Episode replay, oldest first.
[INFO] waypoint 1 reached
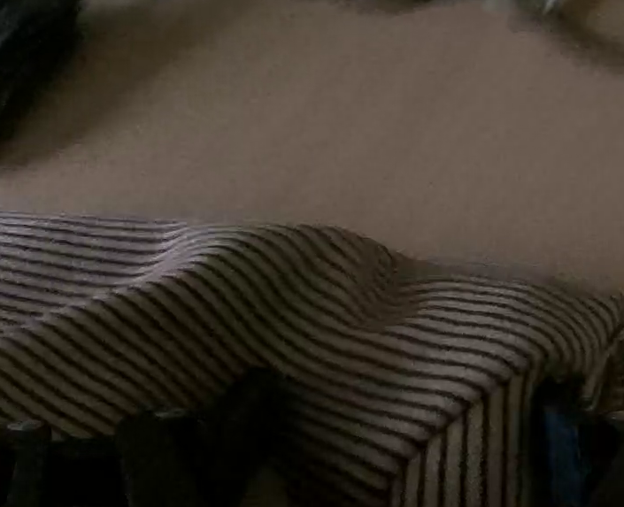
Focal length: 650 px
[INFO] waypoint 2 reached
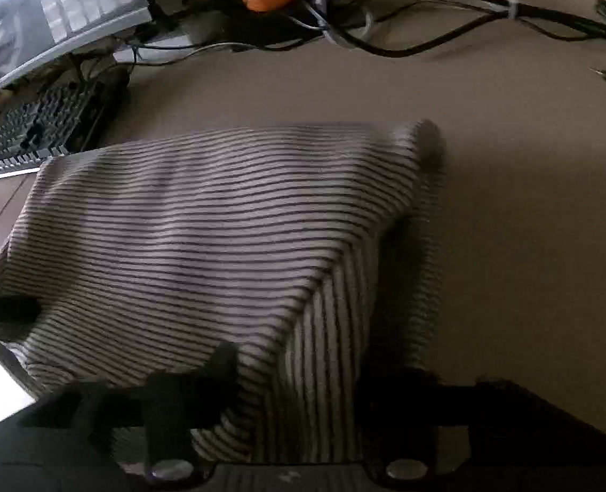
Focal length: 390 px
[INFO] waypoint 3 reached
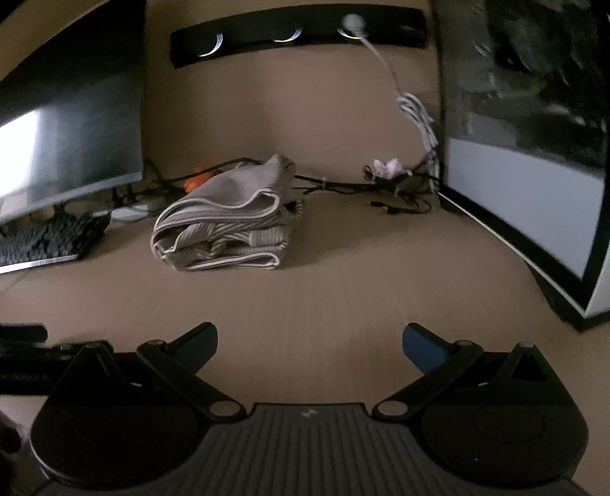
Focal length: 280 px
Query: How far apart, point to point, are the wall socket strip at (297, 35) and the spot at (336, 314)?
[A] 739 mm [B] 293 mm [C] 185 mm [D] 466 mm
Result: D
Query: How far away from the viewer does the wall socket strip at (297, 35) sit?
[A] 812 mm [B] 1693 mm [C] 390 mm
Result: C
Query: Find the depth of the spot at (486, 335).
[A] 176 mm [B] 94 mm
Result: A
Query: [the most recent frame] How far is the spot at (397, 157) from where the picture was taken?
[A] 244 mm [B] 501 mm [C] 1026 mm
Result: B
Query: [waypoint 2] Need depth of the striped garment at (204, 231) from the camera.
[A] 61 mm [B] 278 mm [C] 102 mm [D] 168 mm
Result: D
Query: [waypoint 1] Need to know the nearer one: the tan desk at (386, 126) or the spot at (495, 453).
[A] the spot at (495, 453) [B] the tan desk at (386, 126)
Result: A
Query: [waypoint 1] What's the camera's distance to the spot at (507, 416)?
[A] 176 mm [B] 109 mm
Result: B
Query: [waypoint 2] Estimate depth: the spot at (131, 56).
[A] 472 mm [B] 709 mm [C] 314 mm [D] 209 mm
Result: A
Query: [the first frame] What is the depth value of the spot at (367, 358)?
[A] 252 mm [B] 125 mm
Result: B
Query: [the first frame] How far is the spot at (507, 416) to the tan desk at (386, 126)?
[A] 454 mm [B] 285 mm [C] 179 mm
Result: C
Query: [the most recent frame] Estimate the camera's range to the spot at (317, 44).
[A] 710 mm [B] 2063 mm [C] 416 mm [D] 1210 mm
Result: C
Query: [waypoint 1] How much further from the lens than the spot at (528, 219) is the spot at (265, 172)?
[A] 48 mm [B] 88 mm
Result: A
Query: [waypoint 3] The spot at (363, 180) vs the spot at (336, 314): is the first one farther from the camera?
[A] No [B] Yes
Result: B
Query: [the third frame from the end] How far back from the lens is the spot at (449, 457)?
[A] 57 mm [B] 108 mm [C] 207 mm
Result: B
